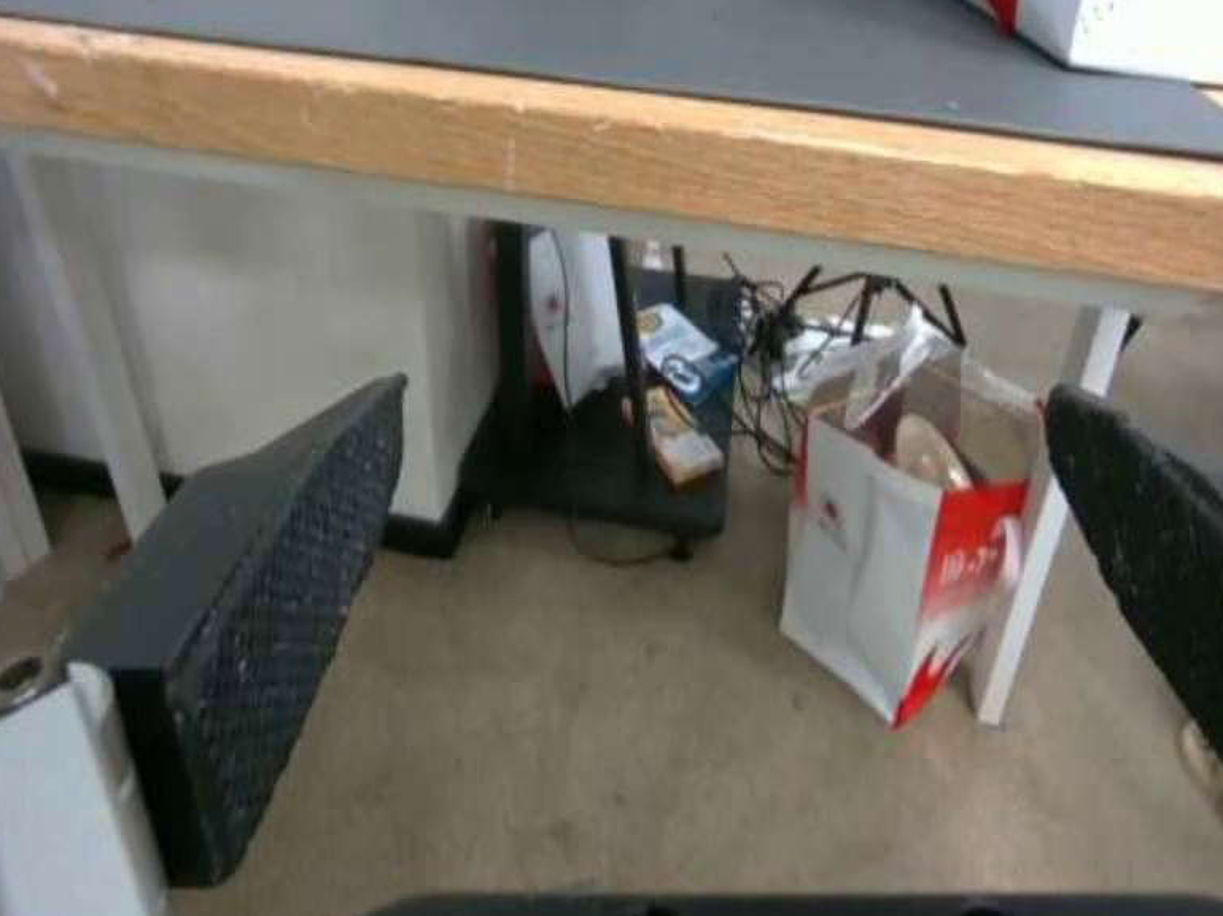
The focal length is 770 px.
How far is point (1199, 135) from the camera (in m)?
0.239
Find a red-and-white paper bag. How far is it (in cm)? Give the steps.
Position in the image: (902, 560)
Opposite edges: (794, 500), (1019, 540)
Span in the image = √((1019 − 794)² + (540 − 500)²) = 229 px
True span ≈ 28.9 cm
Depth = focal length × true span / span in the image = 770 × 28.9 / 229 = 97.2 cm
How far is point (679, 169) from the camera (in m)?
0.226
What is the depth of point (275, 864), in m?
0.914
